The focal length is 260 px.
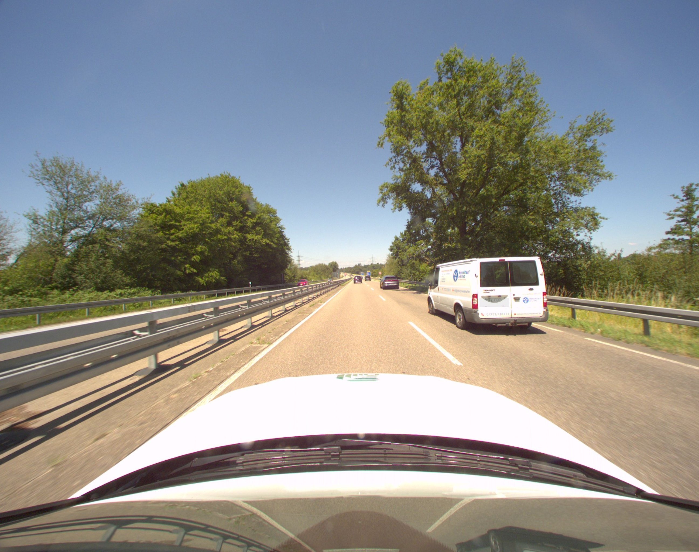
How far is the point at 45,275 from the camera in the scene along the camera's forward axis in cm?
1846

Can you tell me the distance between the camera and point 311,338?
645 cm

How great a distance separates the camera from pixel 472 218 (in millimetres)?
19586

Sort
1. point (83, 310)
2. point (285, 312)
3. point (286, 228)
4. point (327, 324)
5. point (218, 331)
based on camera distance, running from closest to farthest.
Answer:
point (218, 331) < point (327, 324) < point (285, 312) < point (83, 310) < point (286, 228)

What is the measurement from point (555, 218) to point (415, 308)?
13.8m

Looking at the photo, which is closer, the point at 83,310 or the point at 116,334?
the point at 116,334

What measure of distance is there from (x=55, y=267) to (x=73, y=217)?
3.66 meters

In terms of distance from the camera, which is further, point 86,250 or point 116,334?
point 86,250

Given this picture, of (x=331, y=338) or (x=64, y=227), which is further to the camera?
(x=64, y=227)

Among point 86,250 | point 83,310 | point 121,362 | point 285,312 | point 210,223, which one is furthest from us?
point 210,223

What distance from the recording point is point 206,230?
90.4ft

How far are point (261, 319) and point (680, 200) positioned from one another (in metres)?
50.5

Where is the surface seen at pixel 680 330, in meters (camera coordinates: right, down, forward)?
(8.23, 1.40, 6.61)

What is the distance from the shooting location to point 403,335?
656 centimetres

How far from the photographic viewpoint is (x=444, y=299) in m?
8.66

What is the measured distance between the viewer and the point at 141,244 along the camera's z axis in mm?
20933

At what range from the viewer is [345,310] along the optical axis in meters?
11.6

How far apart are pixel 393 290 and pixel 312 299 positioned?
403 inches

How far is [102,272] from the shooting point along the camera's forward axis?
60.6ft

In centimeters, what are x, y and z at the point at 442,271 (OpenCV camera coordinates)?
(303, -9, 894)

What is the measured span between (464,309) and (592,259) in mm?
17602

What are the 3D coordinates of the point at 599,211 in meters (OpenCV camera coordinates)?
(15.79, -4.02, 16.84)

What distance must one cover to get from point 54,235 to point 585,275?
37683 mm
